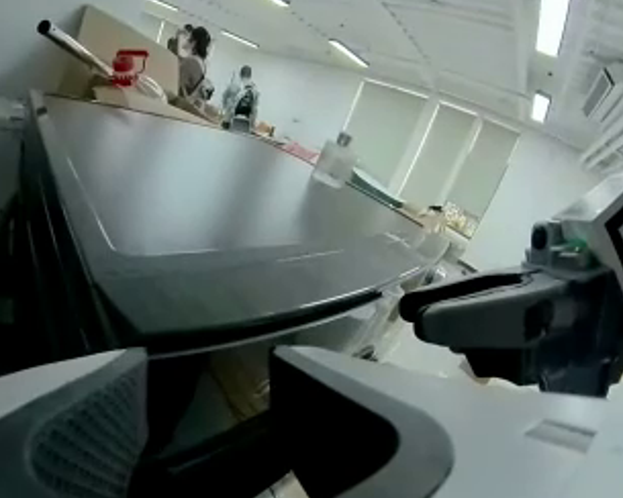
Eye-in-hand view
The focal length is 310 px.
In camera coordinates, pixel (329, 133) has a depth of 609.1 cm.
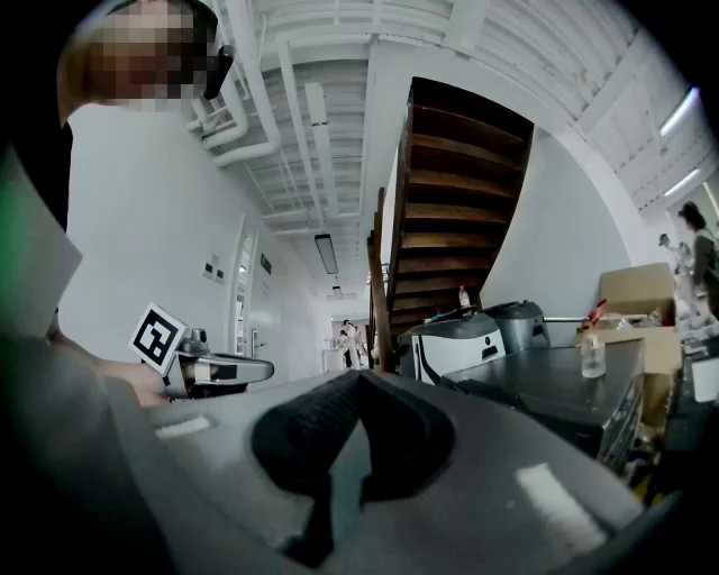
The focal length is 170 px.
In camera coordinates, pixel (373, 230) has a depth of 222.2 cm.
